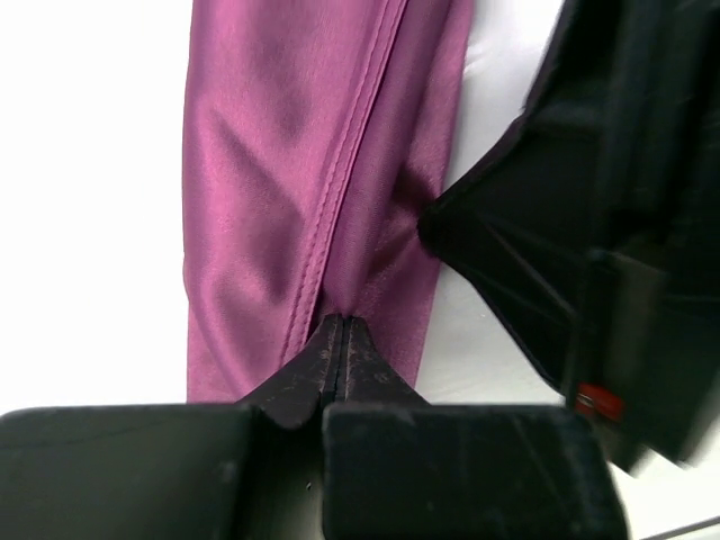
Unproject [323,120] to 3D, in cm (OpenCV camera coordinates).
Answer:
(-1.3, -5.3, 14.9)

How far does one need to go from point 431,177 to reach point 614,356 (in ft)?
0.312

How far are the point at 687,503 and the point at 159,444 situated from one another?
0.759 ft

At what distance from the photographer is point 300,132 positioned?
0.150 metres

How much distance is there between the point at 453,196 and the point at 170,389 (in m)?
0.143

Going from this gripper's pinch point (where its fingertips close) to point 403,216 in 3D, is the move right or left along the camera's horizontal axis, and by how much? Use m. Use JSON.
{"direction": "right", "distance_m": 0.020}

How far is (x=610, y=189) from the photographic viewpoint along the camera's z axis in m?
0.065

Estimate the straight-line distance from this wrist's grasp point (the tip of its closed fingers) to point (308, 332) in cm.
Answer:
1.3

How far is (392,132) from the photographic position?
14.4 centimetres

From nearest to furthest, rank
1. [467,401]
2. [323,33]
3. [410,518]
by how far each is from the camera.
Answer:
[410,518] → [323,33] → [467,401]

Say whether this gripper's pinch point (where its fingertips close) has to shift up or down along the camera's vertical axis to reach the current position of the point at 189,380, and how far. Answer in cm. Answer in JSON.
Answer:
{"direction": "down", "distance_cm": 2.6}

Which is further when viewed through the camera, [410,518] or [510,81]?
[510,81]

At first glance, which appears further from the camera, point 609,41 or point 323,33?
point 323,33

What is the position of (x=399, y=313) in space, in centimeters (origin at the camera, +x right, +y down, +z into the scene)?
(1.3, 1.3, 16.1)

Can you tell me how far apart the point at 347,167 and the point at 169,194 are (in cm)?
7.1

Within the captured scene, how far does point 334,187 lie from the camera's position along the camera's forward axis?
0.148 meters

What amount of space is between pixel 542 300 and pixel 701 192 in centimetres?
5.9

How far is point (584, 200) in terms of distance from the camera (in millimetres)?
89

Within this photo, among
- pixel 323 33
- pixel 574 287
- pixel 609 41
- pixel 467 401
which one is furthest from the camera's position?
pixel 467 401

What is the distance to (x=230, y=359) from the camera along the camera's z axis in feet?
0.517

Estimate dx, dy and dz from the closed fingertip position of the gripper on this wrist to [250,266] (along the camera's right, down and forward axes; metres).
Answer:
(-0.034, -0.020, 0.006)

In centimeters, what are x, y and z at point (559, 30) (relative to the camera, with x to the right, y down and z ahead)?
(3.0, -3.7, 6.6)

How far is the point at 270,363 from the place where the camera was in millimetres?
157

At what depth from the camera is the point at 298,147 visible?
0.496ft

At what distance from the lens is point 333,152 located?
0.148m

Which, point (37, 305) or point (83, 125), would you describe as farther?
point (37, 305)

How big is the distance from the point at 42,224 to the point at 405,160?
14.4cm
